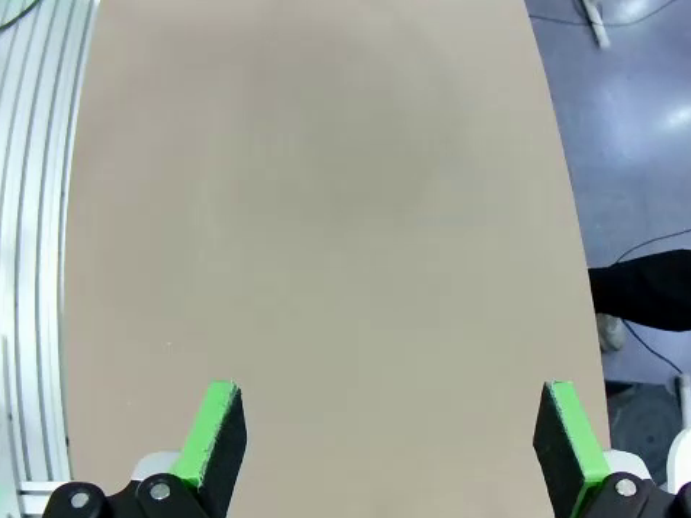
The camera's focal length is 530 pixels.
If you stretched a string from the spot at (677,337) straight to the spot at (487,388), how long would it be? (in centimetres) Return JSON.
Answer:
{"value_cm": 168.7}
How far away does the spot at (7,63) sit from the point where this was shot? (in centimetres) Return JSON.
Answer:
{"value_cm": 62.5}
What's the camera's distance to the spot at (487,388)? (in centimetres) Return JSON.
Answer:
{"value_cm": 54.6}
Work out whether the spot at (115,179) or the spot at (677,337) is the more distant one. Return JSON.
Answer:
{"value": "spot at (677,337)"}
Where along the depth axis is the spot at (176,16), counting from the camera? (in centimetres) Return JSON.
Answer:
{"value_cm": 55.5}
